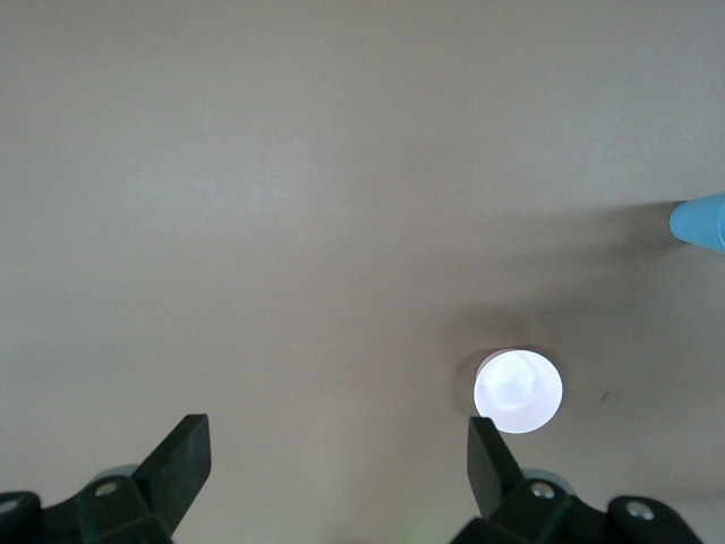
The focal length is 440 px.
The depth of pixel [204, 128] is 59 cm.
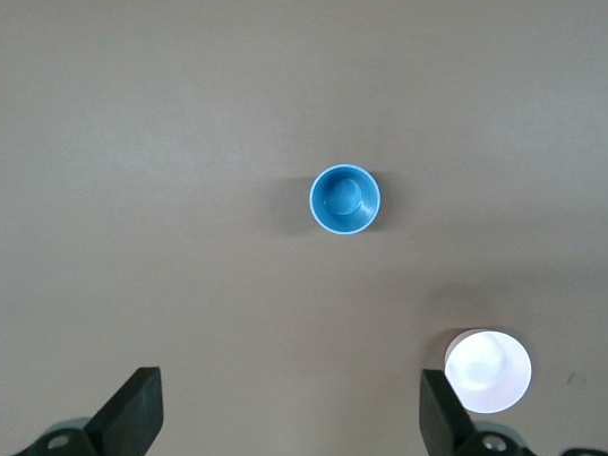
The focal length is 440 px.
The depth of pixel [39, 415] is 69 cm.
